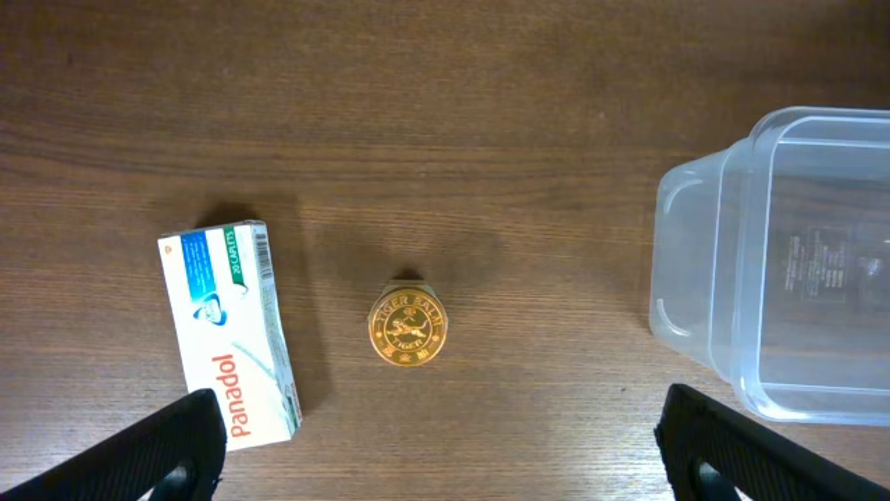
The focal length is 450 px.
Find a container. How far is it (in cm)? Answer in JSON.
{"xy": [783, 199], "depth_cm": 29.0}
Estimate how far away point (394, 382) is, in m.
0.277
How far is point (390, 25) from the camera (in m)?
0.270
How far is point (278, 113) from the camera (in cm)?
26.7
